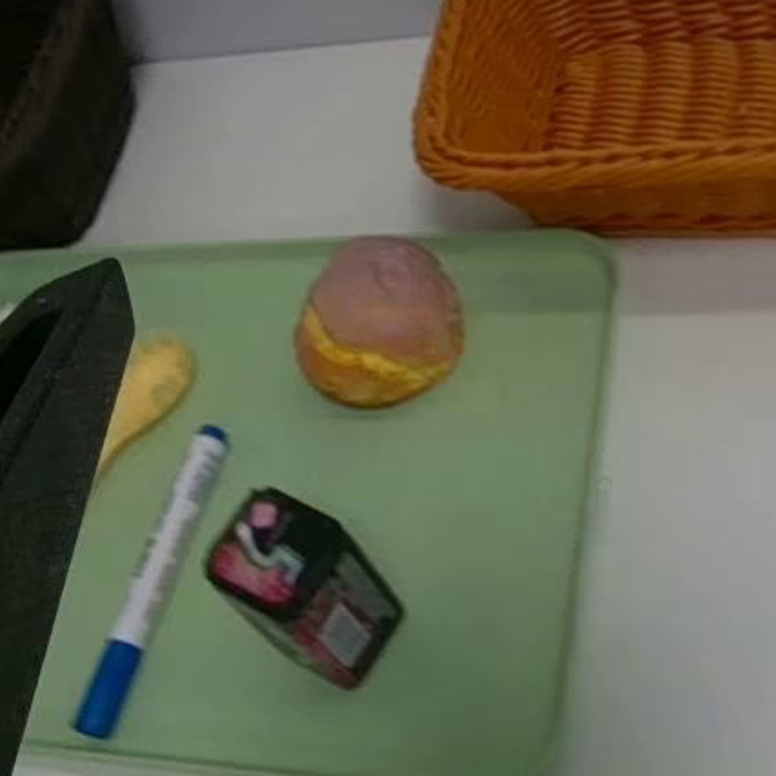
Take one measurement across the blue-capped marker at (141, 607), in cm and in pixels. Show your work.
Real size ≈ 14.0 cm
Edges: (89, 737), (215, 427)
Size in the image = √((215 - 89)² + (737 - 427)²) = 335 px
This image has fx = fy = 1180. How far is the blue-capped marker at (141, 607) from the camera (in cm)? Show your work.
Depth = focal length · real size / size in the image = 1180 · 14.0 / 335 = 49.3 cm
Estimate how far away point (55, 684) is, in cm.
49.4
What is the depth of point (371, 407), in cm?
53.0
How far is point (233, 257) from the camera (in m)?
0.605
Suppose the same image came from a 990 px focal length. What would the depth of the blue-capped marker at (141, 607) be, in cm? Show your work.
Depth = focal length · real size / size in the image = 990 · 14.0 / 335 = 41.4 cm
